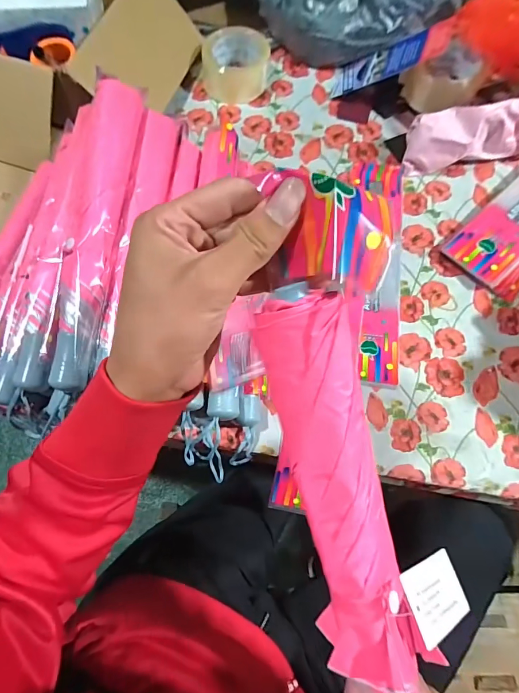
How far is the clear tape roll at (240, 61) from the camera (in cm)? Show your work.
Opposite edges: (235, 26), (235, 105)
True size ~ 12.8 cm
Size in the image = 105 - 26 = 79 px
Focal length ~ 370 px
Distance = focal length * true size / size in the image = 370 * 12.8 / 79 = 59.9 cm
